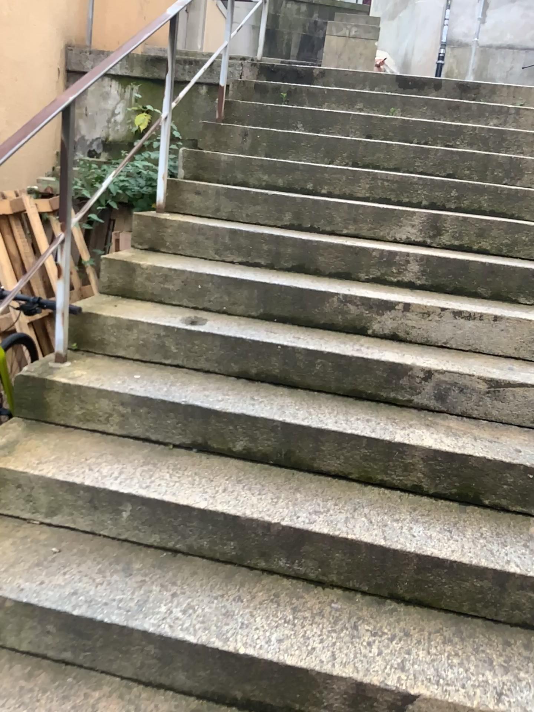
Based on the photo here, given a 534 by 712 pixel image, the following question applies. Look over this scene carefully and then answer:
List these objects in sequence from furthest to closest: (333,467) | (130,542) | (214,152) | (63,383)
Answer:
(214,152) > (63,383) > (333,467) > (130,542)

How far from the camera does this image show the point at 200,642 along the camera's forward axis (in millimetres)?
1438

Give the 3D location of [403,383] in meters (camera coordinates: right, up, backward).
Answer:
(0.49, -0.13, -2.15)

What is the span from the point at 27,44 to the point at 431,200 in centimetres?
290

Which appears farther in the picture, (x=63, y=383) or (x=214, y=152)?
(x=214, y=152)

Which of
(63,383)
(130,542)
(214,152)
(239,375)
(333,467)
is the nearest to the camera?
(130,542)

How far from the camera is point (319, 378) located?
7.19ft

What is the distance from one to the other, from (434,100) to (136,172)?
6.60 feet

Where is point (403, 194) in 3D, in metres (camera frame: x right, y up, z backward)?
(0.72, 0.81, -3.15)

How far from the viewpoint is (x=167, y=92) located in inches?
126

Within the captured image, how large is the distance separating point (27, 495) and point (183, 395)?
1.86ft

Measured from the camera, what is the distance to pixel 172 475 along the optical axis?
6.03 feet

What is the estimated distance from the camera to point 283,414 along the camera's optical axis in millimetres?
1984

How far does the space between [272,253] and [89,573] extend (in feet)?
5.38

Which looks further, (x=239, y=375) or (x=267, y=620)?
(x=239, y=375)

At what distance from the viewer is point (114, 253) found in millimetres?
2658

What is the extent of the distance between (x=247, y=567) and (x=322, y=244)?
1556 millimetres

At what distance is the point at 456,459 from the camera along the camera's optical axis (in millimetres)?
1867

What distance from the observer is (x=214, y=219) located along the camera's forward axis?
303 cm

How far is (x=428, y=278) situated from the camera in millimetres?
2662

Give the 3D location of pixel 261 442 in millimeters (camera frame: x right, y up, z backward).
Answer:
(-15, -309, -1960)

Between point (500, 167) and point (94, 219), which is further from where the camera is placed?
point (94, 219)

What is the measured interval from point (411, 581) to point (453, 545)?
0.15 m
